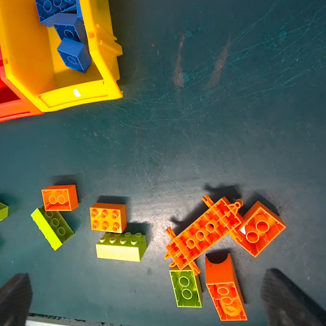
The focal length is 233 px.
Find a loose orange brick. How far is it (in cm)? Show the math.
Pixel: (107, 217)
Endpoints: (90, 217), (125, 219)
Apparent span = sqrt((125 - 90)^2 + (219 - 217)^2) = 35 px
Actual span: about 5.0 cm
Depth = focal length * actual span / apparent span = 233 * 5.0 / 35 = 33.3 cm
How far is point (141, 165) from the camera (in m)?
0.317
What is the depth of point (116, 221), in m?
0.321
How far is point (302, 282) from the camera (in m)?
0.272
